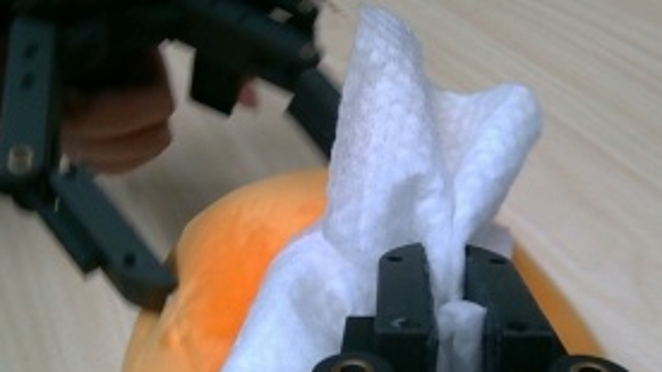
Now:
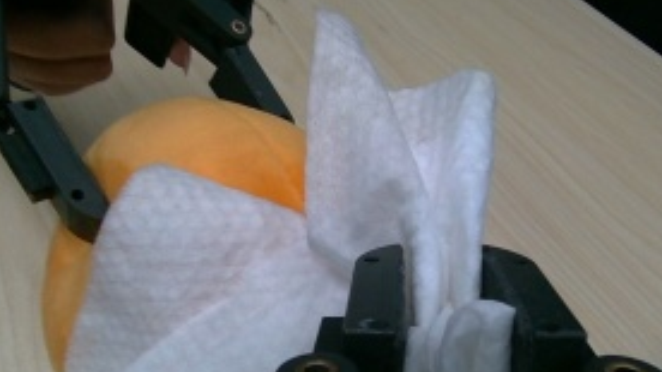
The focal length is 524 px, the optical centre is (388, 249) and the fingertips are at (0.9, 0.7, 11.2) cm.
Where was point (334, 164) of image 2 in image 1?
[362, 155]
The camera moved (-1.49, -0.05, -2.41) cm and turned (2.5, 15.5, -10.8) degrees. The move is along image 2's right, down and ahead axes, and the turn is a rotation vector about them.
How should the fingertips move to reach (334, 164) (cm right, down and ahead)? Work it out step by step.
Match in image 1: (362, 155)
Lens distortion: small
With the camera's turn undone = (362, 155) rotated by (-2.5, -15.5, 10.8) degrees = (233, 158)
Disparity in x = 233 - 334 = -101 px
Pixels from centre = 233 - 388 = -155 px
Depth = (focal length * move right - pixels from centre * move ahead) / disparity = (524 * (-1.49) - (-155) * (-2.41)) / (-101) = (-780.76 - 373.55) / (-101) = -1154.31 / (-101) = 11.4 cm
Right of the camera = (x - centre x) * depth / focal length = (334 - 388) * 11.4 / 524 = -1.2 cm
Down from the camera = (y - centre y) * depth / focal length = (164 - 249) * 11.4 / 524 = -1.8 cm
Offset = (right, down, depth) - fingertips = (-1.2, -1.8, 11.4) - (0.9, 0.7, 11.2) = (-2.1, -2.5, 0.2) cm
Would closing now pinch that exact spot? no
